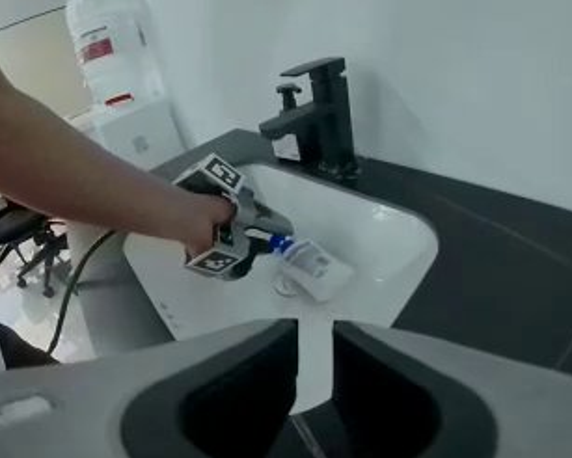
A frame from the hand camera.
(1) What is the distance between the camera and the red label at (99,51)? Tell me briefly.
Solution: 29.1 inches from the camera.
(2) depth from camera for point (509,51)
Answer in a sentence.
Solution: I'd say 8.7 inches.
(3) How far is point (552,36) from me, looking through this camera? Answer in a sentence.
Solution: The depth is 7.0 inches.
